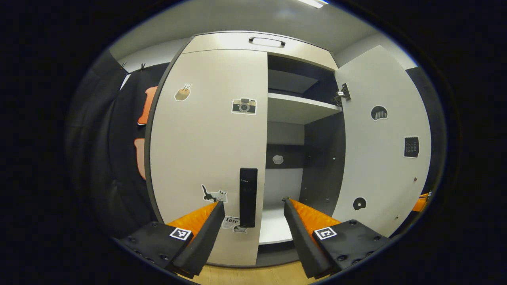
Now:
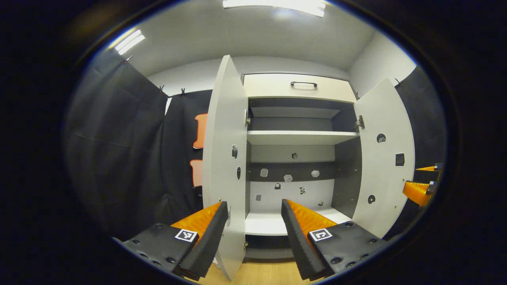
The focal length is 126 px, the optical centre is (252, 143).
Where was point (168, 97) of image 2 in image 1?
[128, 74]
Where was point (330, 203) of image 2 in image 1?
[296, 194]
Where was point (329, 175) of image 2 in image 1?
[296, 163]
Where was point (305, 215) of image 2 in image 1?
on the gripper
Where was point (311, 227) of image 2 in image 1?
on the gripper
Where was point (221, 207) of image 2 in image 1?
on the gripper
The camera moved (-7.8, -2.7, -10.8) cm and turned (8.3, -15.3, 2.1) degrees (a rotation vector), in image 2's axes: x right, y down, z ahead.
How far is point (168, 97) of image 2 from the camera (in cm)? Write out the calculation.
Match in image 1: (128, 74)
Lens distortion: too large to triangulate
Estimated depth ≈ 97.6 cm
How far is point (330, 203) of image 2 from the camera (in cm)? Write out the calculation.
Match in image 1: (296, 194)
Lens distortion: too large to triangulate
Estimated depth ≈ 56.6 cm
